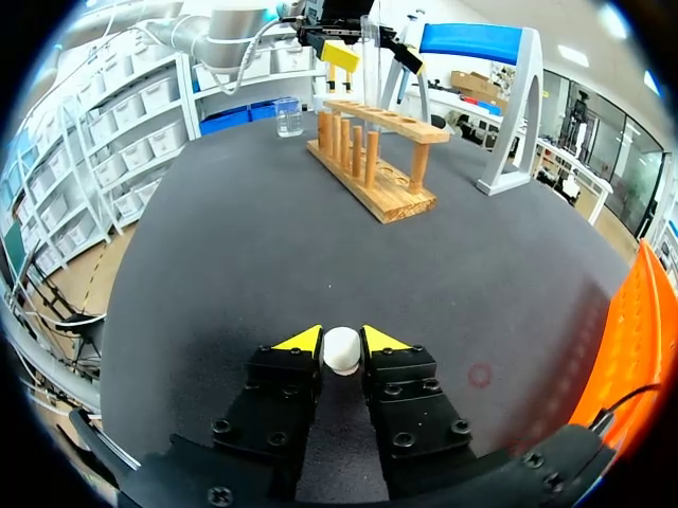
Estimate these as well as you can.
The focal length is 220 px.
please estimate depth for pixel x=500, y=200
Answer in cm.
It's about 24.5 cm away.
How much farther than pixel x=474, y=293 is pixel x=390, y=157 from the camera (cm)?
Around 18.8 cm, I think.
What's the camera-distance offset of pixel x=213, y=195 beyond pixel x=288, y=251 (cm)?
Depth difference is 7.8 cm.
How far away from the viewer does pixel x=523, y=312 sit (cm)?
It's about 12.8 cm away.
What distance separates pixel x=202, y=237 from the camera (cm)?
19.7 cm or so.
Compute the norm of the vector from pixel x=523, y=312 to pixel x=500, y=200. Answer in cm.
It comes to 17.9 cm.
